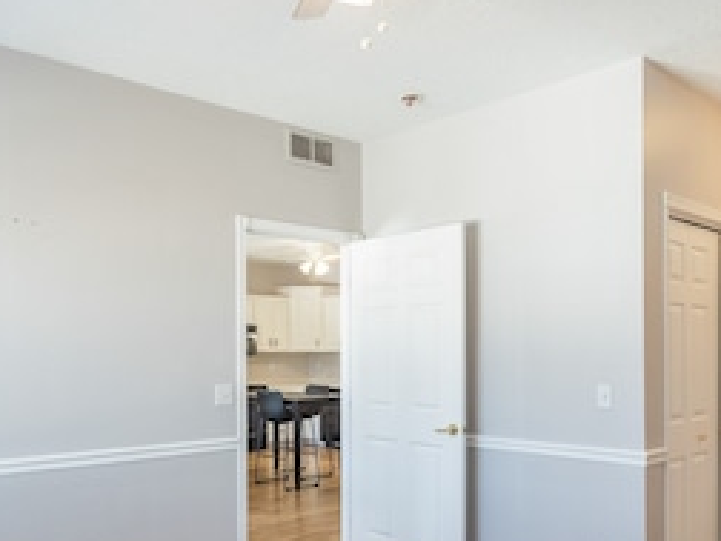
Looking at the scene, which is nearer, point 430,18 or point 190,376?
point 430,18

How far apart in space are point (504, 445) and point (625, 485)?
0.67m

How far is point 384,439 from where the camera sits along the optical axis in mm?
4346

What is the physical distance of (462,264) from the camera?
4.08 metres

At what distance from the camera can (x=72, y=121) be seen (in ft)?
11.2

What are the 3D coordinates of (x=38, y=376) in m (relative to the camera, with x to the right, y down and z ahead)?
(-1.48, 0.49, 3.15)

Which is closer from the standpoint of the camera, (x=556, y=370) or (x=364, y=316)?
(x=556, y=370)

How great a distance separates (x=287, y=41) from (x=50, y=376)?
5.99 ft

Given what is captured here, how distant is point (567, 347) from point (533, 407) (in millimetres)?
368

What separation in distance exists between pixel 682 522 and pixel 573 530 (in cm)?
65

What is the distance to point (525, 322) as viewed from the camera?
155 inches

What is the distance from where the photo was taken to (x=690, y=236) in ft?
13.4

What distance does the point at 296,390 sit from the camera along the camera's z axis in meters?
10.1

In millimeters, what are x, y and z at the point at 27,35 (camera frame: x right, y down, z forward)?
(-1432, -974, 3121)

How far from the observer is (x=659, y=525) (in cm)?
354

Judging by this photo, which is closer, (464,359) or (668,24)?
(668,24)

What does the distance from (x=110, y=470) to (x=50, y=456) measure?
1.04ft

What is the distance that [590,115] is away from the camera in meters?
3.79

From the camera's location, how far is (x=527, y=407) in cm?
389

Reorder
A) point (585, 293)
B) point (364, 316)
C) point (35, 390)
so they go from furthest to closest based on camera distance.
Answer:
point (364, 316) → point (585, 293) → point (35, 390)

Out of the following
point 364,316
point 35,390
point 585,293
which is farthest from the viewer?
point 364,316

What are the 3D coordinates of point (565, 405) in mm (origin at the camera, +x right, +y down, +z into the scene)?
(1004, 704, 3741)

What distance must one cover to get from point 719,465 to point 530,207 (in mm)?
1835
